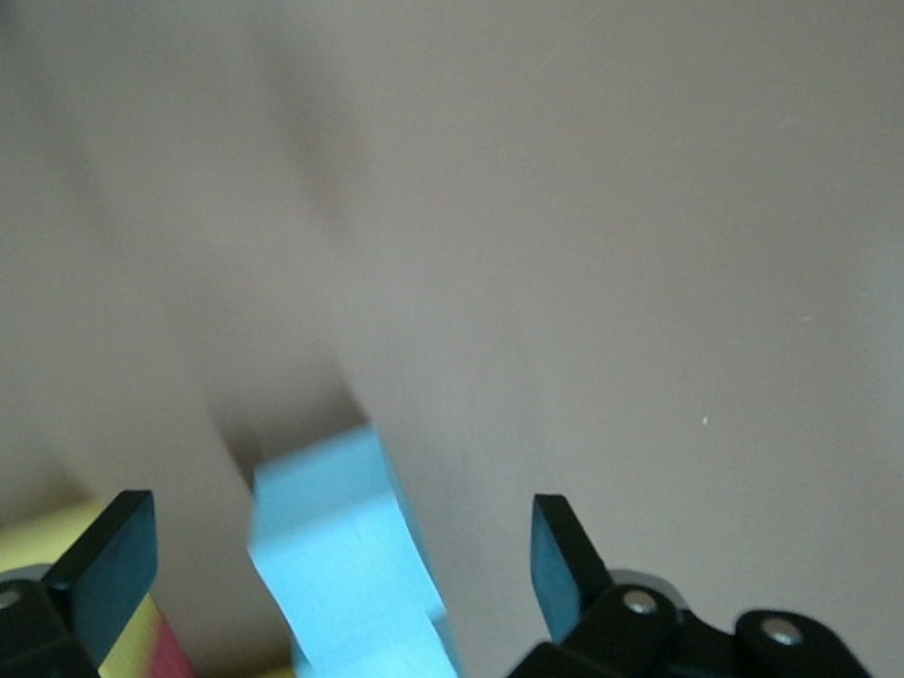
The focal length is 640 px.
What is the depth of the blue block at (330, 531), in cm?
26.6
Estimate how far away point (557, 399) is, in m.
0.314
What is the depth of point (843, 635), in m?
0.380
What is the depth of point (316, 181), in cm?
27.2
